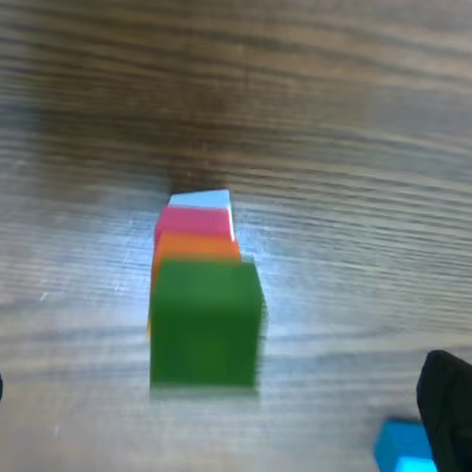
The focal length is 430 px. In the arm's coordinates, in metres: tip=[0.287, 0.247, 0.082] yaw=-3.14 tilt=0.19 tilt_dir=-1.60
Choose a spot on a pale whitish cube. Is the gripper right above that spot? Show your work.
Pale whitish cube: pixel (202, 201)
Where the gripper would land: (207, 372)
Error right in the image ~ -0.003 m
Error up in the image ~ 0.021 m
Image right, in the arm's axes = (cos(yaw), sin(yaw)) = (cos(-3.14), sin(-3.14)) = (-1.000, -0.002)
Image up, in the arm's axes = (-sin(yaw), cos(yaw)) = (0.002, -1.000)
Move = error right * image right + error up * image up = -0.003 * (-1.000, -0.002) + 0.021 * (0.002, -1.000) = (0.003, -0.021) m
Goal = tip + move = (0.287, 0.247) + (0.003, -0.021) = (0.290, 0.226) m
Length of the move = sqrt(0.003**2 + (-0.021)**2) = 0.021 m
Lined up (within 0.02 m)? 0.021 >= 0.02, so no
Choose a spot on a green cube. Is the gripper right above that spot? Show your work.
Green cube: pixel (205, 325)
Where the gripper would land: (207, 372)
Error right in the image ~ -0.001 m
Error up in the image ~ 0.014 m
Image right, in the arm's axes = (cos(yaw), sin(yaw)) = (cos(-3.14), sin(-3.14)) = (-1.000, -0.002)
Image up, in the arm's axes = (-sin(yaw), cos(yaw)) = (0.002, -1.000)
Move = error right * image right + error up * image up = -0.001 * (-1.000, -0.002) + 0.014 * (0.002, -1.000) = (0.001, -0.014) m
Goal = tip + move = (0.287, 0.247) + (0.001, -0.014) = (0.288, 0.233) m
Length of the move = sqrt(0.001**2 + (-0.014)**2) = 0.014 m
Lined up (within 0.02 m)? 0.014 < 0.02, so yes
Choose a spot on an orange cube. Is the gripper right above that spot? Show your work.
Orange cube: pixel (197, 245)
Where the gripper would land: (207, 372)
Error right in the image ~ -0.004 m
Error up in the image ~ 0.019 m
Image right, in the arm's axes = (cos(yaw), sin(yaw)) = (cos(-3.14), sin(-3.14)) = (-1.000, -0.002)
Image up, in the arm's axes = (-sin(yaw), cos(yaw)) = (0.002, -1.000)
Move = error right * image right + error up * image up = -0.004 * (-1.000, -0.002) + 0.019 * (0.002, -1.000) = (0.004, -0.019) m
Goal = tip + move = (0.287, 0.247) + (0.004, -0.019) = (0.291, 0.228) m
Length of the move = sqrt(0.004**2 + (-0.019)**2) = 0.019 m
Lined up (within 0.02 m)? 0.019 < 0.02, so yes
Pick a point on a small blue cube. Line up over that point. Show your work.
Small blue cube: pixel (401, 445)
Where the gripper would land: (207, 372)
Error right in the image ~ 0.101 m
Error up in the image ~ -0.105 m
Image right, in the arm's axes = (cos(yaw), sin(yaw)) = (cos(-3.14), sin(-3.14)) = (-1.000, -0.002)
Image up, in the arm's axes = (-sin(yaw), cos(yaw)) = (0.002, -1.000)
Move = error right * image right + error up * image up = 0.101 * (-1.000, -0.002) + (-0.105) * (0.002, -1.000) = (-0.101, 0.105) m
Goal = tip + move = (0.287, 0.247) + (-0.101, 0.105) = (0.186, 0.352) m
Length of the move = sqrt((-0.101)**2 + 0.105**2) = 0.146 m
Lined up before the move (within 0.02 m)? 0.146 >= 0.02, so no
